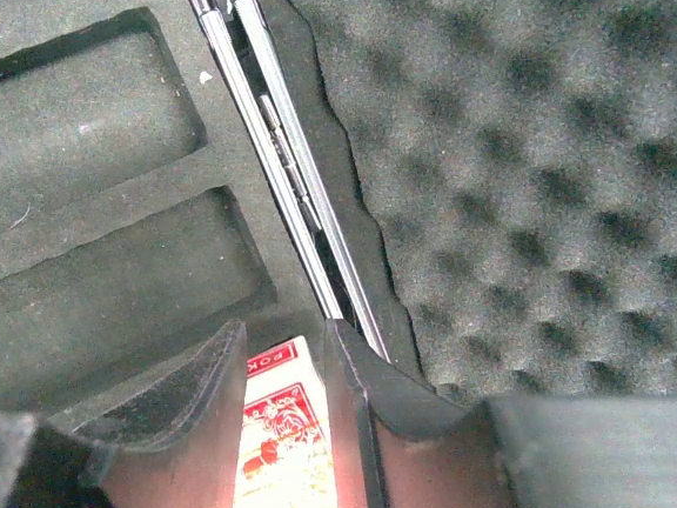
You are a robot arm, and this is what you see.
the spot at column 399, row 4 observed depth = 14.0 centimetres
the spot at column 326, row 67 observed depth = 15.0 centimetres
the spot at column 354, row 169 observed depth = 16.0 centimetres
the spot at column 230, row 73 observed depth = 14.1 centimetres
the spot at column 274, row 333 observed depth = 15.8 centimetres
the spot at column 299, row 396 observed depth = 14.5 centimetres
